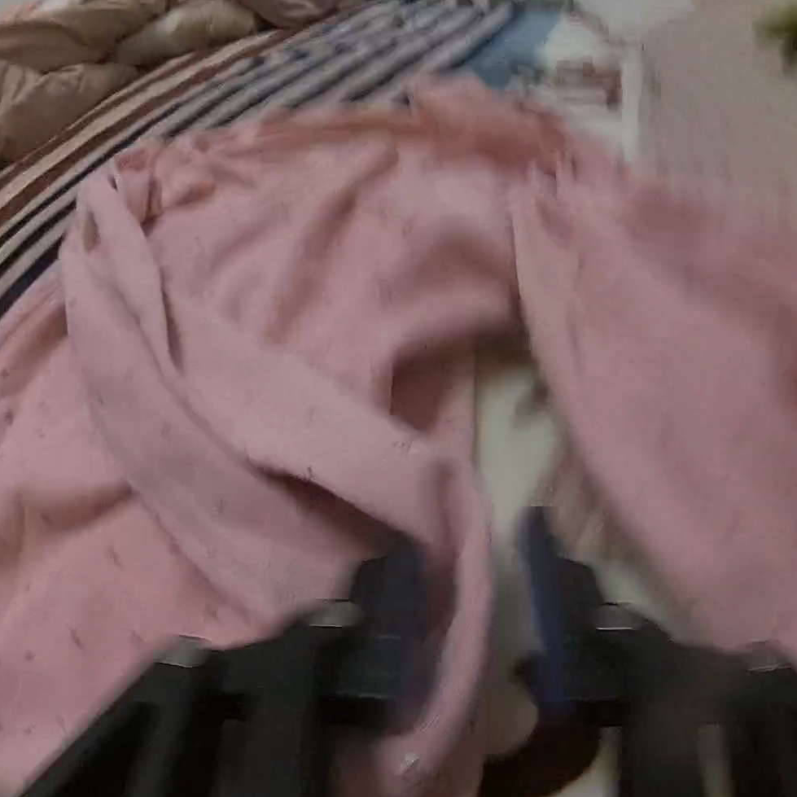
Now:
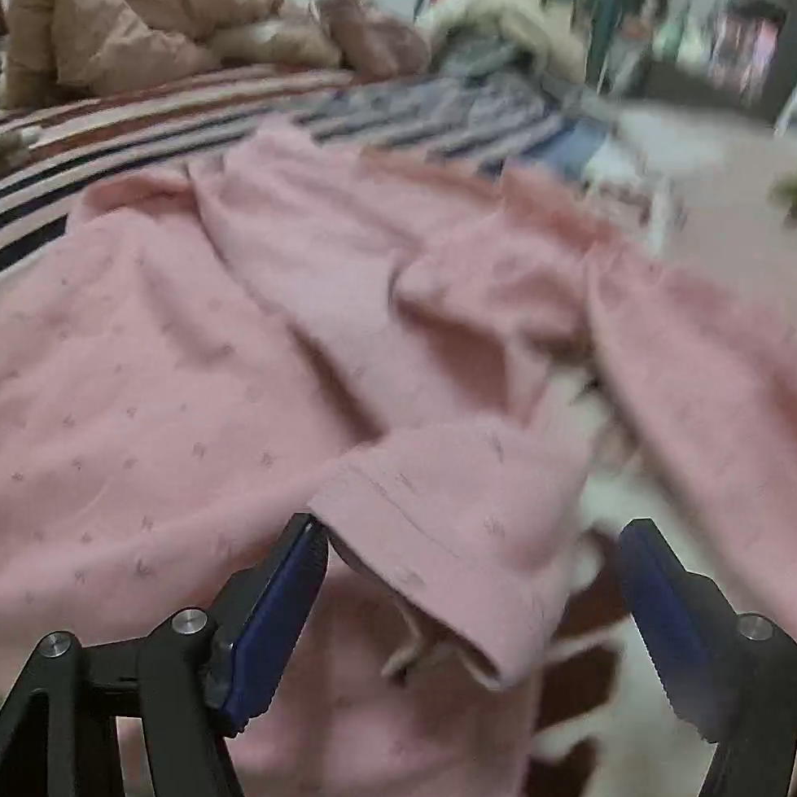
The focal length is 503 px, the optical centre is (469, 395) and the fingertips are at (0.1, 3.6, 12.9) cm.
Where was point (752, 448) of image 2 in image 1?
[773, 479]
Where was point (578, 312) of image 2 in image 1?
[506, 277]
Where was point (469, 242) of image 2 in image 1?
[377, 206]
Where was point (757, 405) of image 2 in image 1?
[776, 401]
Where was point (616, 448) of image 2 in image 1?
[568, 507]
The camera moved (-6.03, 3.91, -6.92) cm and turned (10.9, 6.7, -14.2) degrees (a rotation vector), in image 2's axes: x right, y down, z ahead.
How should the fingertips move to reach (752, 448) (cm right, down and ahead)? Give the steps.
In image 1: (773, 479)
Lens distortion: large, but it has little effect on this depth
With the camera's turn undone = (773, 479) rotated by (-10.9, -6.7, 14.2) degrees = (673, 640)
Disparity in y = 640 − 448 = 192 px
Pixels from centre = 640 − 395 = 245 px
Depth = (focal length × move down − pixels from centre × move ahead) ÷ disparity = (503 × 3.91 − 245 × (-6.92)) ÷ 192 = (1966.73 − (-1695.4)) ÷ 192 = 3662.13 ÷ 192 = 19.1 cm
Right of the camera ≈ 12.2 cm
Down from the camera ≈ 2.3 cm
Offset = (right, down, depth) − fingertips = (12.2, 2.3, 19.1) − (0.1, 3.6, 12.9) = (12.1, -1.3, 6.2) cm
Between the fingers? no
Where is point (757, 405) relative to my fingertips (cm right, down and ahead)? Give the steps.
In image 1: (776, 401)
Lens distortion: large, but it has little effect on this depth
With the camera's turn undone = (776, 401) rotated by (-10.9, -6.7, 14.2) degrees = (687, 561)
Disparity in y = 561 − 405 = 156 px
Pixels from centre = 561 − 395 = 166 px
Depth = (focal length × move down − pixels from centre × move ahead) ÷ disparity = (503 × 3.91 − 166 × (-6.92)) ÷ 156 = (1966.73 − (-1148.72)) ÷ 156 = 3115.45 ÷ 156 = 20.0 cm
Right of the camera ≈ 13.0 cm
Down from the camera ≈ 0.4 cm
Offset = (right, down, depth) − fingertips = (13.0, 0.4, 20.0) − (0.1, 3.6, 12.9) = (12.9, -3.2, 7.1) cm
Between the fingers? no
